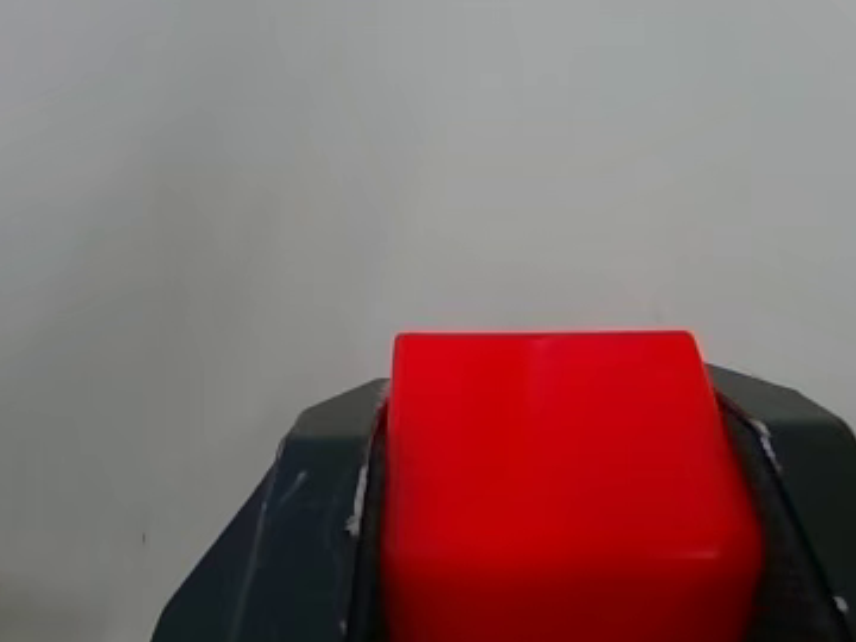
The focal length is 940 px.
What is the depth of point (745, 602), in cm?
7.1
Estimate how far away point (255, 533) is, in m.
0.067
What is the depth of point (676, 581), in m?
0.069
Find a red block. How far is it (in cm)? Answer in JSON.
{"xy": [571, 536], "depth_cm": 6.9}
